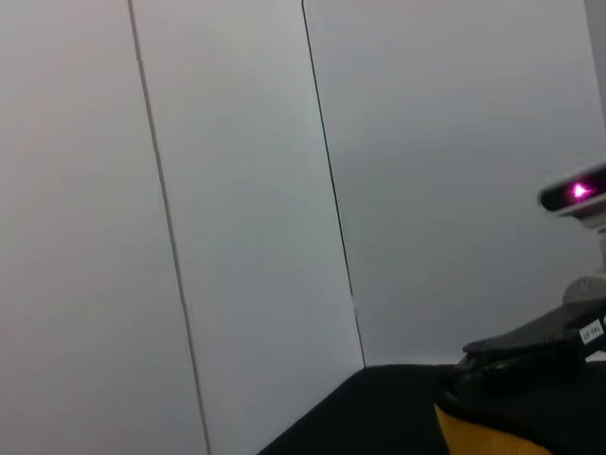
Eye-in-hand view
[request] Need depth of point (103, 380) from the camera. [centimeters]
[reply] 47.7
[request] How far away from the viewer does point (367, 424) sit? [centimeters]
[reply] 69.1
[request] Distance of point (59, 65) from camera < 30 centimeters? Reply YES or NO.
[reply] NO
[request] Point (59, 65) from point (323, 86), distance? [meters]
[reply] 0.477
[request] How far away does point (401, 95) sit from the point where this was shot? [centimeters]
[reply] 83.8
